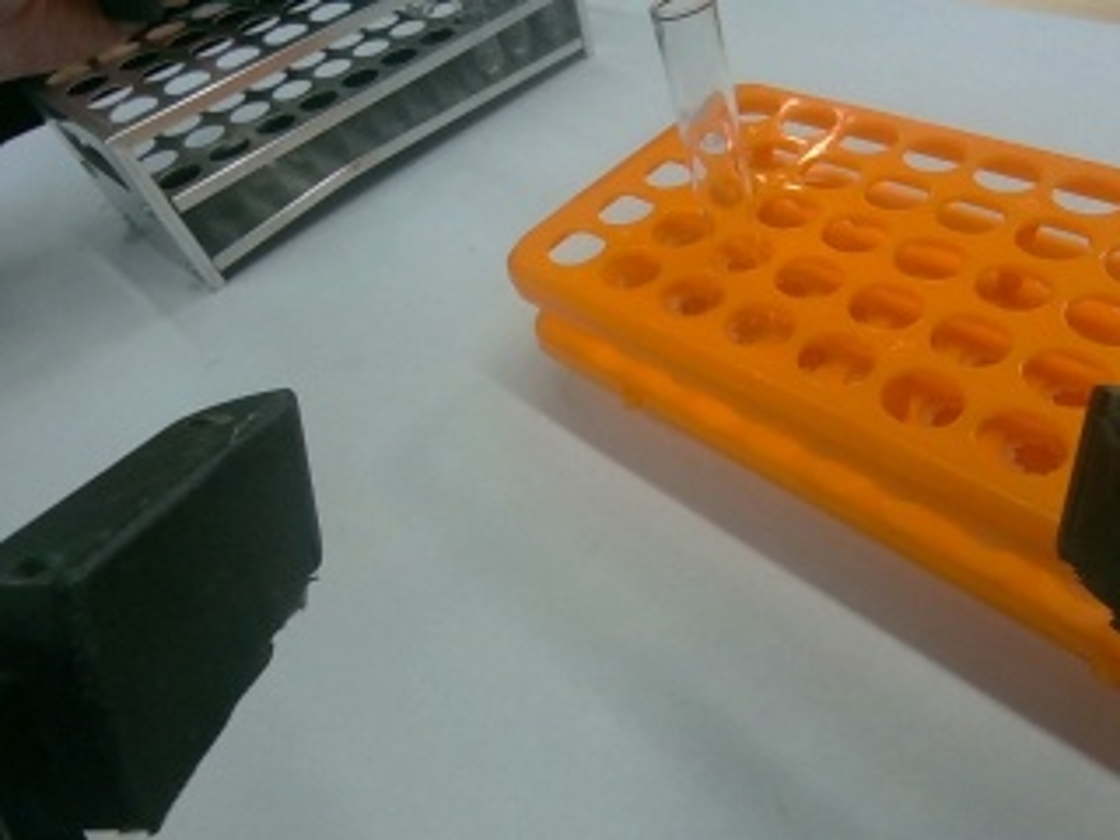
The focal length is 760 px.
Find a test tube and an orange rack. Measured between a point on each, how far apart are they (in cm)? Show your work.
Test tube: pixel (698, 117), depth ≈ 18.3 cm
Orange rack: pixel (992, 274), depth ≈ 19.3 cm
Difference across the image ≈ 8.4 cm
Depth difference = 19.3 - 18.3 = 1.0 cm
Straight-line distance = sqrt(difference across the image^2 + depth difference^2) = sqrt(8.4^2 + 1.0^2) = 8.5 cm
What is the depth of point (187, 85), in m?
0.302
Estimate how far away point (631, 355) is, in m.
0.213
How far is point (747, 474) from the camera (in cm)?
22.4
